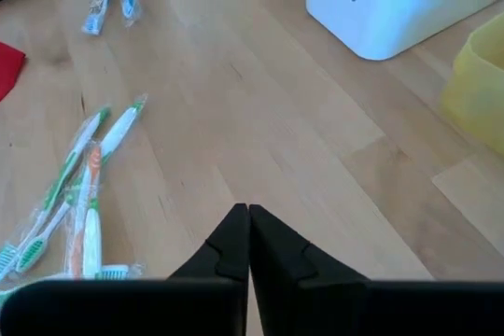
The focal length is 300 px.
Operator: For someone facing the lens head-on, which arm, left or right, could reach the yellow bin seen at [481, 99] without crossing their body?
Robot: Left
Operator: Is the gripper's horizontal pixel coordinate smaller or larger than the toothbrush seen at [4, 261]'s, when x is measured from the right edge of the camera image?
Robot: Smaller
